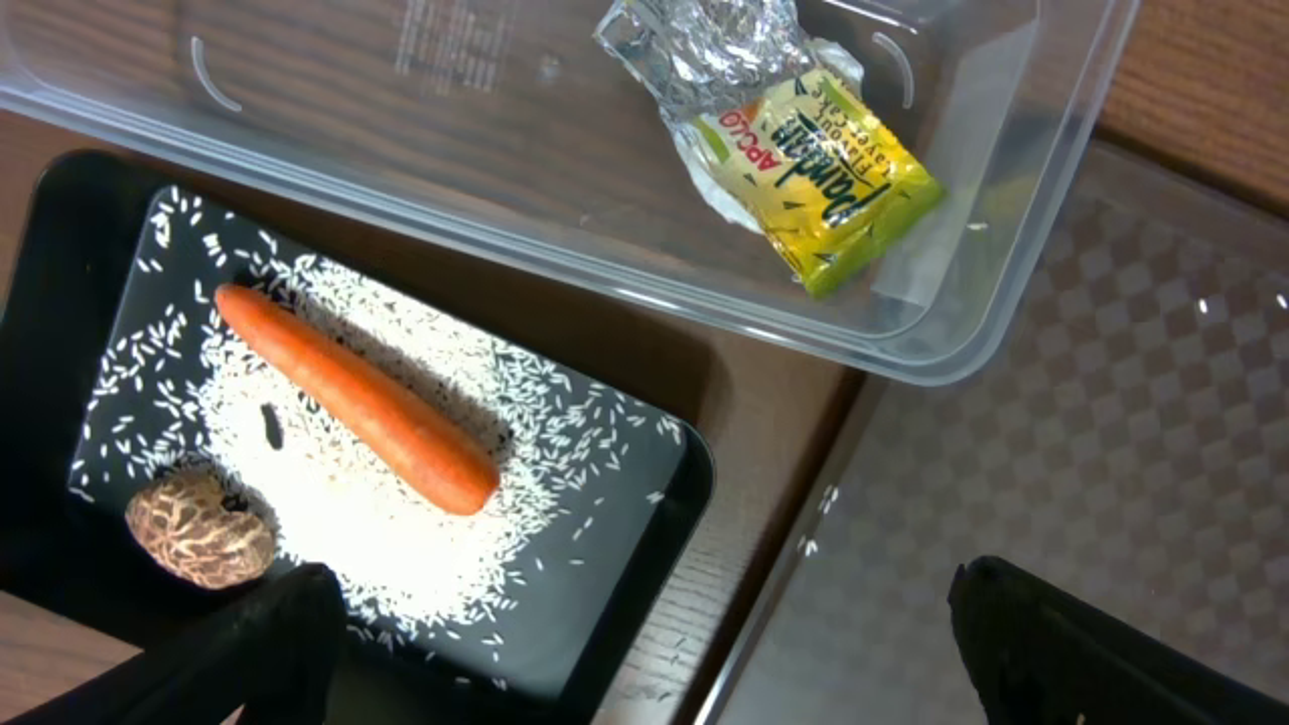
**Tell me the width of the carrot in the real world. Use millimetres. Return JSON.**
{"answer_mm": 24}

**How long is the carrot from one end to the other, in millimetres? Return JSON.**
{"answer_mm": 139}

